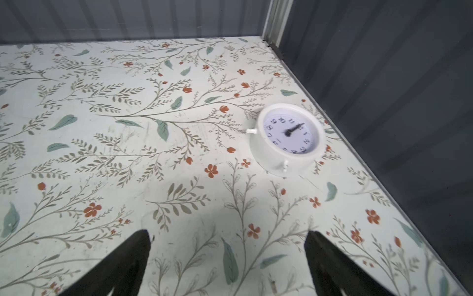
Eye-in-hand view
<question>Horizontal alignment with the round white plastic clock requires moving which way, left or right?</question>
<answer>Going by the photo, right.</answer>
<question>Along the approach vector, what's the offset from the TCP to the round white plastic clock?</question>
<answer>4.9 inches from the fingertips.</answer>
